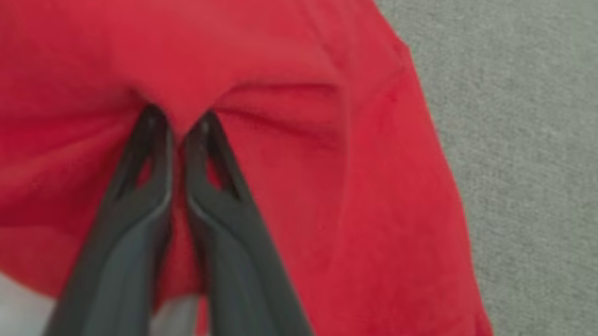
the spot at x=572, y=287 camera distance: 23.0 cm
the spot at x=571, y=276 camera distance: 23.1 cm
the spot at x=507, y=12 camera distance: 24.6 cm
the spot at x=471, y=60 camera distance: 23.1 cm
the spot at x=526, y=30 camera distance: 24.8 cm
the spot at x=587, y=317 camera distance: 23.0 cm
